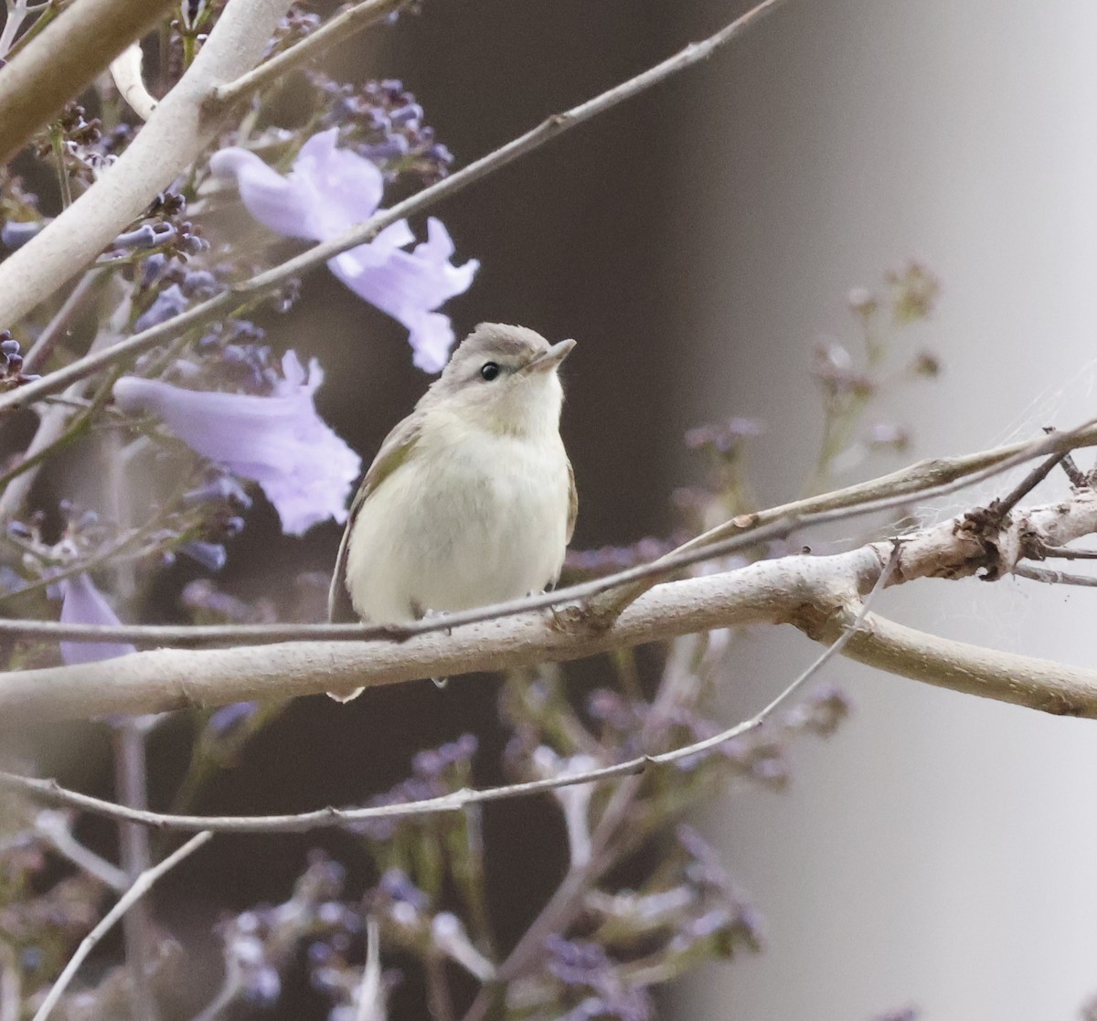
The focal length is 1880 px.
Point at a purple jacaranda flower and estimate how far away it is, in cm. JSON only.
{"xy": [369, 264], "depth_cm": 34.4}
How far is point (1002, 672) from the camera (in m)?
0.326
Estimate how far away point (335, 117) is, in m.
0.377
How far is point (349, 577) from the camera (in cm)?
50.1
